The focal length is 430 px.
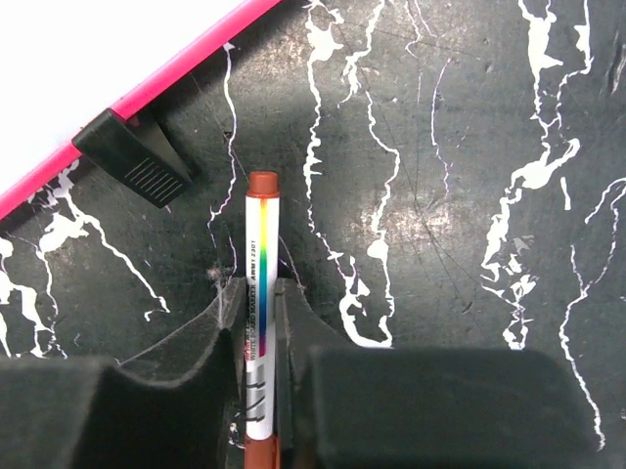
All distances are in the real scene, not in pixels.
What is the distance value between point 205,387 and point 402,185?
9.8 cm

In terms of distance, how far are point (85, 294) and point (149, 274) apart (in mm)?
26

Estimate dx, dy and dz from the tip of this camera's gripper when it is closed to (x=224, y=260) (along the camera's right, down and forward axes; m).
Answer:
(-0.013, -0.010, 0.000)

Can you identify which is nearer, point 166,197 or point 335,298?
point 166,197

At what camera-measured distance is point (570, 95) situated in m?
0.137

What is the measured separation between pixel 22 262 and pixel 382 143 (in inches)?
5.29

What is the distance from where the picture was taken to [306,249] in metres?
0.148

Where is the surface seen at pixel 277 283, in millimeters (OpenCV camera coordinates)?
(-12, 16, 136)

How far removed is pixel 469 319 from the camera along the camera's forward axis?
157 mm

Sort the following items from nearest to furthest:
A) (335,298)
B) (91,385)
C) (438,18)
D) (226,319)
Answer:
1. (91,385)
2. (226,319)
3. (438,18)
4. (335,298)

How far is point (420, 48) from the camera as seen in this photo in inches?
5.17

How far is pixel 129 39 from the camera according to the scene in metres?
0.106

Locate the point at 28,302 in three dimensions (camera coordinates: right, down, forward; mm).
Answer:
(-107, 26, 151)

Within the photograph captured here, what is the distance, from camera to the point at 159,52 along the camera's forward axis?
106 millimetres

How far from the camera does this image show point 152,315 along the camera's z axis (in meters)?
0.153

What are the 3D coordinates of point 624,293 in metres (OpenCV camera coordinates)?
(0.109, 0.021, 0.156)

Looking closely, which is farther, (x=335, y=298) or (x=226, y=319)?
(x=335, y=298)

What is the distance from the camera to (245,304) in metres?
0.140

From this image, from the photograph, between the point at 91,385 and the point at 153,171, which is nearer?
the point at 91,385

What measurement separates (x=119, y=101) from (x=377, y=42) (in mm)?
77

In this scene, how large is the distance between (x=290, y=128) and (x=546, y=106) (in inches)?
3.16

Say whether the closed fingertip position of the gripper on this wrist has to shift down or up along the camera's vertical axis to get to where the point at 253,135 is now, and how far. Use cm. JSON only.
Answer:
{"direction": "up", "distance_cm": 5.1}

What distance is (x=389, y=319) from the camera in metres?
0.156

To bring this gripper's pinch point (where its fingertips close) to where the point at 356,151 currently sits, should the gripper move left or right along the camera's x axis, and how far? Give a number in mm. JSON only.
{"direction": "right", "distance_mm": 33}

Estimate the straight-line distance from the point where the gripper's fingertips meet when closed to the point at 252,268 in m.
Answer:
0.013

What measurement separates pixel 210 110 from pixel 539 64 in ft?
0.336

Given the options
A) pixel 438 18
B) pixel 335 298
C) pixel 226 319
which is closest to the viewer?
pixel 226 319
